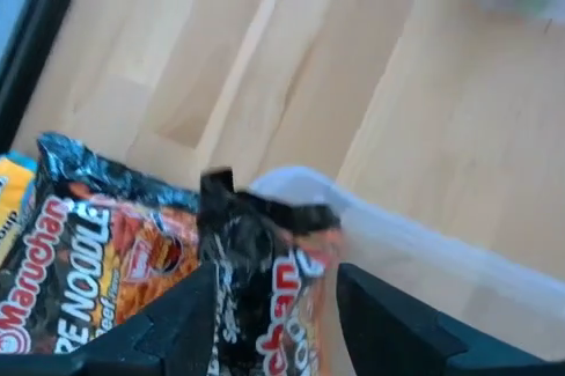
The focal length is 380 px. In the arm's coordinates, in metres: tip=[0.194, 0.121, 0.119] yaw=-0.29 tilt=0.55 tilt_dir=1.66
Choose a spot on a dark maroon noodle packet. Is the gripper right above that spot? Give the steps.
Dark maroon noodle packet: pixel (261, 290)
Going straight down, the gripper lands at: (279, 277)
Offset right in the picture ≈ -0.006 m
Offset up in the picture ≈ -0.004 m
Picture right, in the arm's axes = (cos(yaw), sin(yaw)) = (cos(-0.29), sin(-0.29)) = (0.958, -0.286)
Picture up, in the arm's axes = (-sin(yaw), cos(yaw)) = (0.286, 0.958)
Move = offset right × picture right + offset up × picture up = -0.006 × (0.958, -0.286) + (-0.004) × (0.286, 0.958) = (-0.007, -0.002) m
New position = tip + move = (0.194, 0.121) + (-0.007, -0.002) = (0.187, 0.119) m
Distance to move = √((-0.007)² + (-0.002)²) = 0.007 m
Lined up (within 0.02 m)? 0.007 < 0.02, so yes
